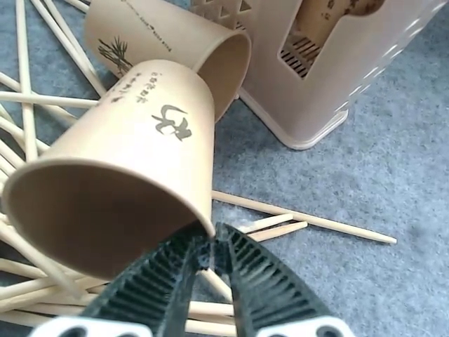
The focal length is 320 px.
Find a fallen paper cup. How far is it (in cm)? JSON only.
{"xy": [169, 42], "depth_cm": 17.0}
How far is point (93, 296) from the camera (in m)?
0.16
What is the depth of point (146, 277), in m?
0.09
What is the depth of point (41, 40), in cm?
23.1
